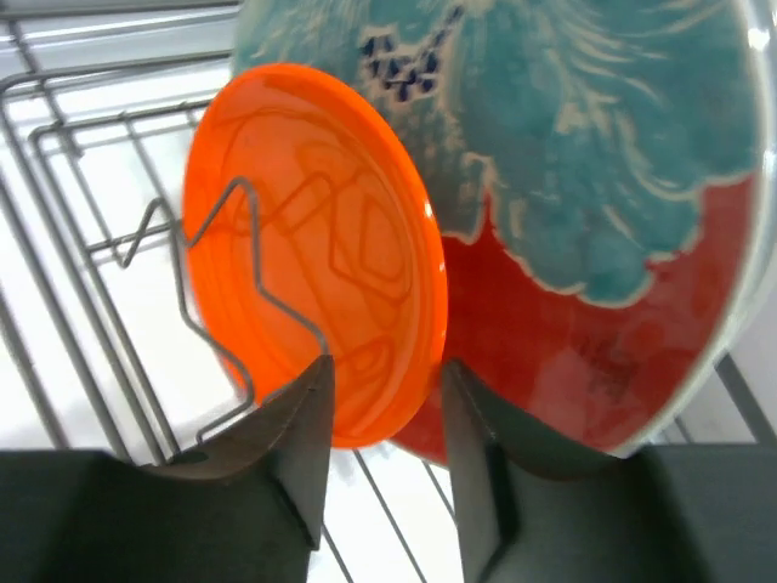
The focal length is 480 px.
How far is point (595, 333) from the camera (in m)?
0.140
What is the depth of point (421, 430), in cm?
18.7
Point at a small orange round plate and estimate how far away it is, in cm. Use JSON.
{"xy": [316, 243], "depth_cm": 18.6}
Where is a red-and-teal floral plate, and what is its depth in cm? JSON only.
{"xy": [583, 219], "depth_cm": 13.7}
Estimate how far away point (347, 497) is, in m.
0.239
